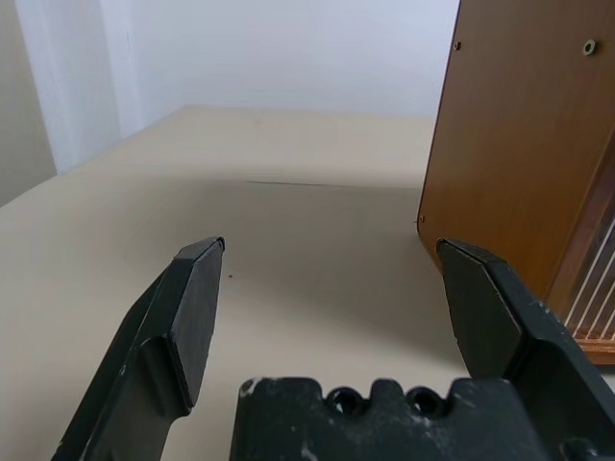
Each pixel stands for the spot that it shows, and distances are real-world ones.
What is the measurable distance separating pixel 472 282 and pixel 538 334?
23 millimetres

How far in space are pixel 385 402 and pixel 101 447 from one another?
44 millimetres

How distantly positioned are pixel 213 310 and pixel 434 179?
229 mm

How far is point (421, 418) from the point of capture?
5.9 centimetres

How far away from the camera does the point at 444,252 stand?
0.353 ft

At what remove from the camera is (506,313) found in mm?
73

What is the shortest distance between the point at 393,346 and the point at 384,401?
0.139 metres

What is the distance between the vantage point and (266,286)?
0.791 ft

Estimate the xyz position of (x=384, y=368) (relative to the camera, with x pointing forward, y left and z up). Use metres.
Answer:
(0.178, -0.036, -0.064)

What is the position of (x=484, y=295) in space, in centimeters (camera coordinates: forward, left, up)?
(8.2, -3.9, -1.4)

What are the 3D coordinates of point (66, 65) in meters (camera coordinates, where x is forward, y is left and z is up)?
(0.736, 0.477, 0.331)

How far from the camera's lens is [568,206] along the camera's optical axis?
0.158m

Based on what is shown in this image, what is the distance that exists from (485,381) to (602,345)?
0.589 feet

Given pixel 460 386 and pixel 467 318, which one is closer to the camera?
pixel 460 386

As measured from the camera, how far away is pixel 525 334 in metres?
0.069

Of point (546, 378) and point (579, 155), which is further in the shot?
point (579, 155)

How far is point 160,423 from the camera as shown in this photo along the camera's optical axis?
2.77 inches

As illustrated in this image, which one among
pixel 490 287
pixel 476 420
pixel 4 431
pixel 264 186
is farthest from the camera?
pixel 264 186

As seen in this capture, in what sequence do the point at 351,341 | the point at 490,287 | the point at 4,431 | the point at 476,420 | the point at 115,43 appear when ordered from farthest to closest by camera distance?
the point at 115,43
the point at 351,341
the point at 4,431
the point at 490,287
the point at 476,420

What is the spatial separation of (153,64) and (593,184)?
804 millimetres

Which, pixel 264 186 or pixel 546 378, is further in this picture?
pixel 264 186

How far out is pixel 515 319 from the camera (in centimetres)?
7.1

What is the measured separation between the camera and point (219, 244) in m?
0.104
